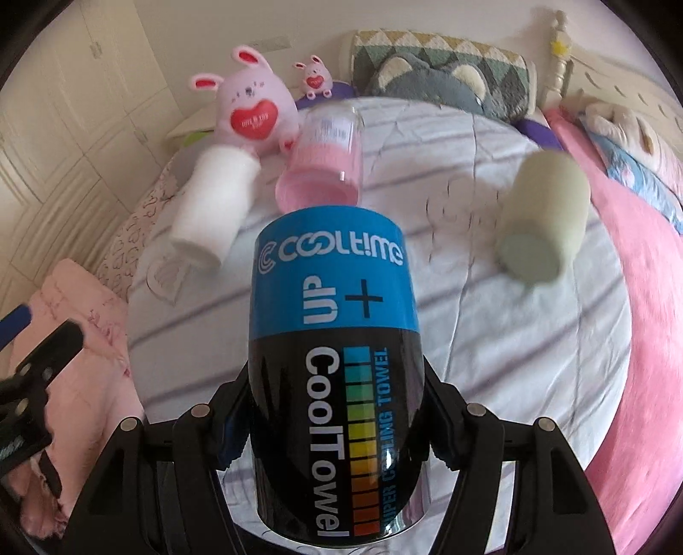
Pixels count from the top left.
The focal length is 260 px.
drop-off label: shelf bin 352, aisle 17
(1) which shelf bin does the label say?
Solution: shelf bin 352
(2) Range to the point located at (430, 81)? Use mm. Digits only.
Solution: 584
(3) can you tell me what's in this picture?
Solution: a black gripper holds a blue and black cooltowel container over a round table draped in white cloth, with a few other containers and pink bunny figures on or behind it, in what looks like a bedroom.
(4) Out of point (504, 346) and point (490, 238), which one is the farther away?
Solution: point (490, 238)
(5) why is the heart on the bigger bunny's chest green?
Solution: it's not green, the heart is red.
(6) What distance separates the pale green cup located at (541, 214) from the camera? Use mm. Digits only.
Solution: 127
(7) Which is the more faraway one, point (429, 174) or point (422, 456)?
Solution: point (429, 174)
